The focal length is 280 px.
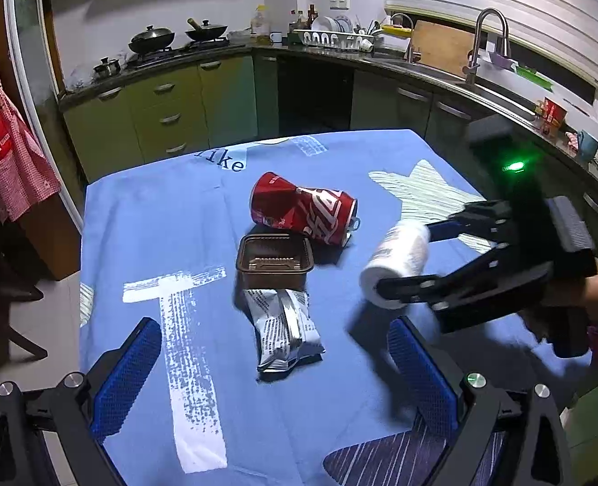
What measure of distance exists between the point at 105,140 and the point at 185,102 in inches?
21.31

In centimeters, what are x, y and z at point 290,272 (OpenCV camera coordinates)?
(-0.7, 2.5, 23.5)

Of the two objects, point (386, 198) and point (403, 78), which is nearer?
point (386, 198)

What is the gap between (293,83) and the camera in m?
1.383

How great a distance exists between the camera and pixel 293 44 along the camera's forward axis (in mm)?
1536

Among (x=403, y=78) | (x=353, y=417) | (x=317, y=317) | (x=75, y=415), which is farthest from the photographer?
(x=403, y=78)

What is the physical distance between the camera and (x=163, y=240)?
31.1 centimetres

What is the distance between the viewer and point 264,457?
15.9cm

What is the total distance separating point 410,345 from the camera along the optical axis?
96mm

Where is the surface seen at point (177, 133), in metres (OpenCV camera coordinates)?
(-0.749, -0.695, 1.542)

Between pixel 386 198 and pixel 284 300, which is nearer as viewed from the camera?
pixel 284 300

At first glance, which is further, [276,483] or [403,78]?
[403,78]

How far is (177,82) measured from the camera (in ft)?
4.395

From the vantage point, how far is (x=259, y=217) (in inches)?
11.83

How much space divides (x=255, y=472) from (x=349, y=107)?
1327mm

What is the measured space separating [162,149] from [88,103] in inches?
23.22

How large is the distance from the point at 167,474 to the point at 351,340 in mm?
193

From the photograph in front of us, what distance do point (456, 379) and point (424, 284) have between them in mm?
109

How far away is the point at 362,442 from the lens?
169mm

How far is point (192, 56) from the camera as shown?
4.238 feet

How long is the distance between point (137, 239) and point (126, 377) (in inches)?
11.17

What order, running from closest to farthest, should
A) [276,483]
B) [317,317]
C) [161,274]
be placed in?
[276,483] < [317,317] < [161,274]

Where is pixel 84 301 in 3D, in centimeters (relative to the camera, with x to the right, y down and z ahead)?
(-26.7, 7.4, 26.9)
